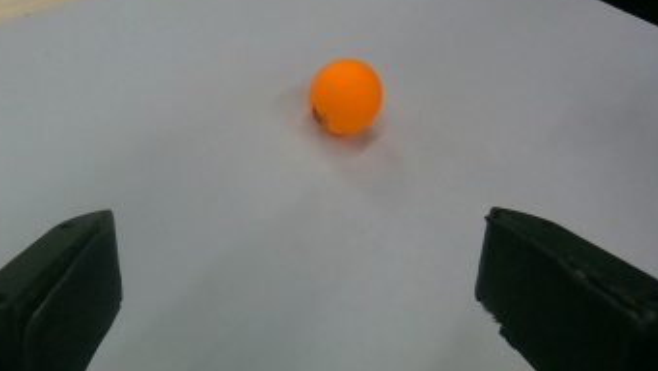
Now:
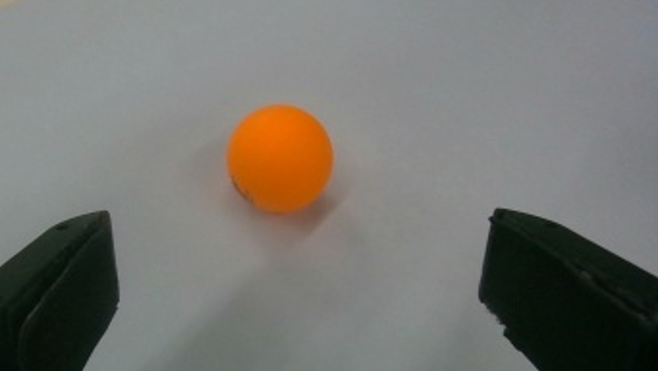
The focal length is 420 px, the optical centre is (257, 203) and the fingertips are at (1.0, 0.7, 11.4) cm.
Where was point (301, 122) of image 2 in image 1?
[363, 72]
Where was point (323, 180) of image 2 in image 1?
[374, 114]
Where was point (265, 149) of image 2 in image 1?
[339, 85]
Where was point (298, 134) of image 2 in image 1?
[360, 80]
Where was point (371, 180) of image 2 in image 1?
[406, 124]
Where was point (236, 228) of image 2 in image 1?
[309, 145]
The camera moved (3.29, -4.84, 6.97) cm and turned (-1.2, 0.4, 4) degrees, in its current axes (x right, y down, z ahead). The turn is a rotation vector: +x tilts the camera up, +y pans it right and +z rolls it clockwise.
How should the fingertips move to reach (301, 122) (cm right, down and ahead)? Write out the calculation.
In image 1: (363, 72)
Lens distortion: small
With the camera's turn undone = (363, 72) rotated by (1.2, -0.4, -4) degrees = (351, 55)
Disparity in y = 55 - 122 = -67 px
Pixels from centre = 55 - 203 = -148 px
Depth = (focal length * move down - pixels from centre * move ahead) / disparity = (420 * (-4.84) - (-148) * 6.97) / (-67) = (-2032.8 - (-1031.56)) / (-67) = -1001.24 / (-67) = 14.9 cm
Right of the camera = (x - centre x) * depth / focal length = (301 - 257) * 14.9 / 420 = 1.6 cm
Down from the camera = (y - centre y) * depth / focal length = (122 - 203) * 14.9 / 420 = -2.9 cm
From the fingertips = (right, down, depth) - fingertips = (1.6, -2.9, 14.9) - (1.0, 0.7, 11.4) = (0.6, -3.6, 3.5) cm
Would the fingertips close on that exact spot? no
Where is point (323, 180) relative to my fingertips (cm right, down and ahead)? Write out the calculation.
In image 1: (374, 114)
Lens distortion: small
With the camera's turn undone = (374, 114) rotated by (1.2, -0.4, -4) degrees = (365, 97)
Disparity in y = 97 - 180 = -83 px
Pixels from centre = 97 - 203 = -106 px
Depth = (focal length * move down - pixels from centre * move ahead) / disparity = (420 * (-4.84) - (-106) * 6.97) / (-83) = (-2032.8 - (-738.82)) / (-83) = -1293.98 / (-83) = 15.6 cm
Right of the camera = (x - centre x) * depth / focal length = (323 - 257) * 15.6 / 420 = 2.5 cm
Down from the camera = (y - centre y) * depth / focal length = (180 - 203) * 15.6 / 420 = -0.9 cm
From the fingertips = (right, down, depth) - fingertips = (2.5, -0.9, 15.6) - (1.0, 0.7, 11.4) = (1.5, -1.6, 4.2) cm
Would the fingertips close on that exact spot? no
